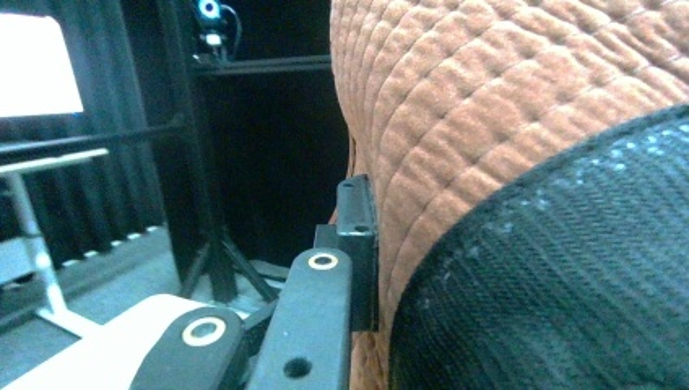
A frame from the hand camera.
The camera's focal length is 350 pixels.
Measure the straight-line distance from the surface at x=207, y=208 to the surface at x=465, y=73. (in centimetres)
It's about 143.8cm.
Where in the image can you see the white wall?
I don't see any white wall in this image.
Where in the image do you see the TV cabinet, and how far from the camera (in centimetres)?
I can't find the TV cabinet in this picture.
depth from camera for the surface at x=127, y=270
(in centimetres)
Maybe 190.6cm.
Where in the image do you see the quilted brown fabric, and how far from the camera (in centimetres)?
x=506, y=114, 6.6cm
